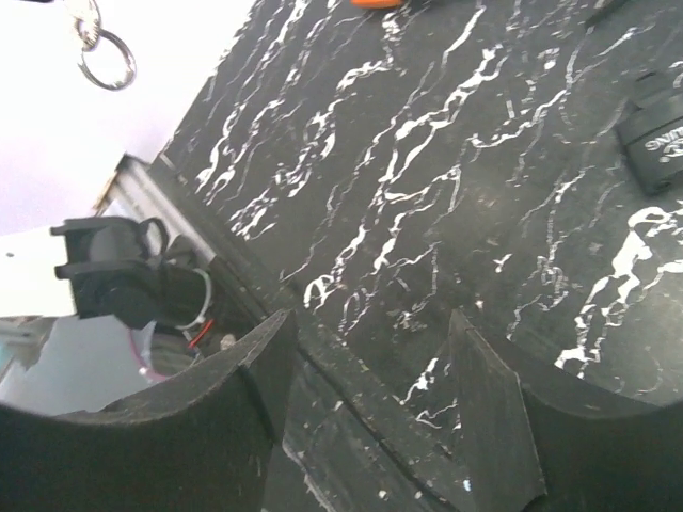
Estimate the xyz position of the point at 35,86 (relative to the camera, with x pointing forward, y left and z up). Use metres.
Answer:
(0.604, 0.377, 0.209)

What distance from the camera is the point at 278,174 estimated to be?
0.508 m

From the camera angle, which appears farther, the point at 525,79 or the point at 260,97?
the point at 260,97

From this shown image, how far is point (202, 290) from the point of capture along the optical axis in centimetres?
49.1

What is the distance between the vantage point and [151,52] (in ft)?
2.147

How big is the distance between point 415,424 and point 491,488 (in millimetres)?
254

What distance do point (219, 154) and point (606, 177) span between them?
44.0 centimetres

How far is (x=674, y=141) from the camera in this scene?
0.260m

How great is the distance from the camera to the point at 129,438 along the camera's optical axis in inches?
2.04

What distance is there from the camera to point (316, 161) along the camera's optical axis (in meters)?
0.477

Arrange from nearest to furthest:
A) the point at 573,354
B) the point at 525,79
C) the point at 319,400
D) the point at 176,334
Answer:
1. the point at 573,354
2. the point at 525,79
3. the point at 319,400
4. the point at 176,334

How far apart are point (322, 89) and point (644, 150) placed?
1.083 feet

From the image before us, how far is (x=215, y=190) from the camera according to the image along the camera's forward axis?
0.567 metres

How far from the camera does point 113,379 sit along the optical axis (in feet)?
1.907

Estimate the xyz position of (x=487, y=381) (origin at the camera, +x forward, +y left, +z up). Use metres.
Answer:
(0.098, -0.032, -0.027)

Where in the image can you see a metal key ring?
(106,66)

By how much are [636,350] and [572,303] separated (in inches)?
1.85

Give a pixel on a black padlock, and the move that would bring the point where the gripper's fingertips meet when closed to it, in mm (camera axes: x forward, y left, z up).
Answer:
(674, 132), offset (112, -190, 95)

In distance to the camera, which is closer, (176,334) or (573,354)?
(573,354)
